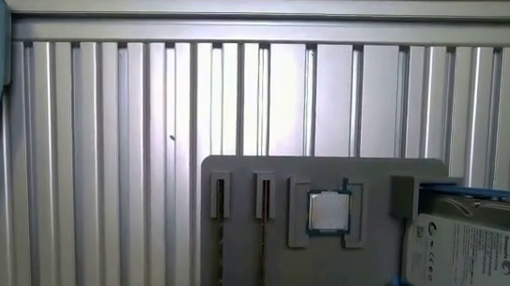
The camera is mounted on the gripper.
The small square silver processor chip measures 0.03 m across.
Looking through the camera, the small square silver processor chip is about 0.30 m away.
